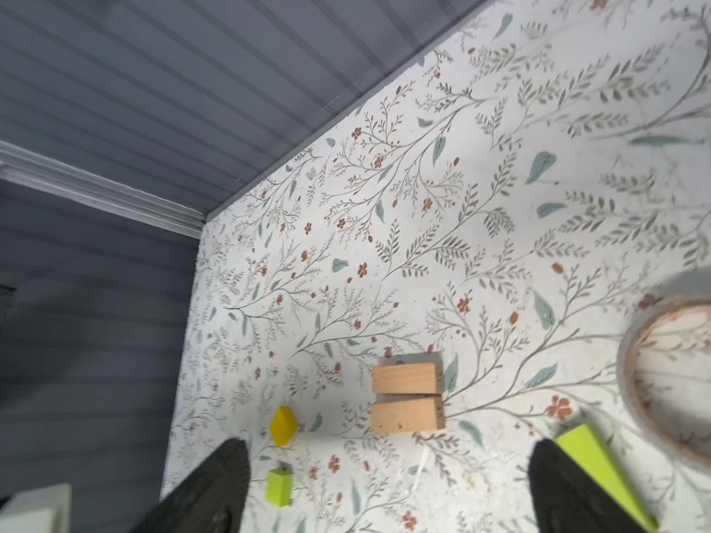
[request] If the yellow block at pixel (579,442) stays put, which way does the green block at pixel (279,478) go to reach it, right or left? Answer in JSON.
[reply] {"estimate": "right"}
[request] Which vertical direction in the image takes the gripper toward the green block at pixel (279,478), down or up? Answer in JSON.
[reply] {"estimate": "down"}
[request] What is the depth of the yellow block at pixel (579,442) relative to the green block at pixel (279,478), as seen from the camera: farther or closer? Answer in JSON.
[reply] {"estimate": "closer"}
